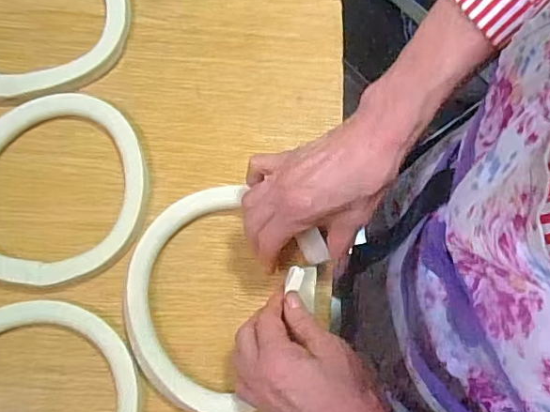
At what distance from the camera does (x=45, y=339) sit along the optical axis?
1.446 feet

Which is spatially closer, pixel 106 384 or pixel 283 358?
pixel 283 358

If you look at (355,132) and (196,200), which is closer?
(355,132)

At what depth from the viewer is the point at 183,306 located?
0.449 m

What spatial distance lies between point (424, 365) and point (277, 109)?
26.4 centimetres

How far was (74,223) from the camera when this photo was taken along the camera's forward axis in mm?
473

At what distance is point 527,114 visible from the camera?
0.203 m

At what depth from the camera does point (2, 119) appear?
492 millimetres

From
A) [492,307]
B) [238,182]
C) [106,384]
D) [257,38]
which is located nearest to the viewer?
[492,307]

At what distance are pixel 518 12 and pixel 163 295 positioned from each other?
0.339m

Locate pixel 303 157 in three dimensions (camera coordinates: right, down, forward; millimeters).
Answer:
(21, -36, 388)

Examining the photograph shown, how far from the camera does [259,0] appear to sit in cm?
54.5

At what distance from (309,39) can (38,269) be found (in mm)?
328

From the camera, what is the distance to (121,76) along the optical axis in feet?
1.697

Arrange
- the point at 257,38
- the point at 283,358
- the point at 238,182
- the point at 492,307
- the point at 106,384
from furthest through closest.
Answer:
the point at 257,38
the point at 238,182
the point at 106,384
the point at 283,358
the point at 492,307

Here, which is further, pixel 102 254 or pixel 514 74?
pixel 102 254

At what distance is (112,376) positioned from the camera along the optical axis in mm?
435

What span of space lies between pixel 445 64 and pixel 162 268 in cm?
27.9

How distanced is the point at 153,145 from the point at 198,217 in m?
0.086

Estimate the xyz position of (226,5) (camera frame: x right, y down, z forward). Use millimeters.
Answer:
(-50, -206, 544)

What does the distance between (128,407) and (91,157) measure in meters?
0.222

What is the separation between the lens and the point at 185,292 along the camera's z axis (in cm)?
45.3

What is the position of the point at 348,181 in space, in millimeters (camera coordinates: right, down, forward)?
(51, -17, 369)
